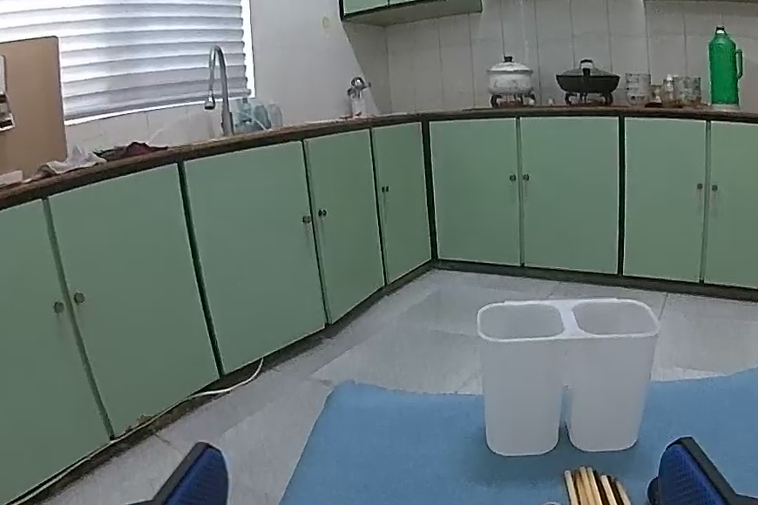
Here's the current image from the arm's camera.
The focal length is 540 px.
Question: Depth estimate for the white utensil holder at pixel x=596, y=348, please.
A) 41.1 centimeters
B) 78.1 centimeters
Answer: A

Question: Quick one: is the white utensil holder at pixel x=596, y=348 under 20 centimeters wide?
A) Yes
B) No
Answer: A

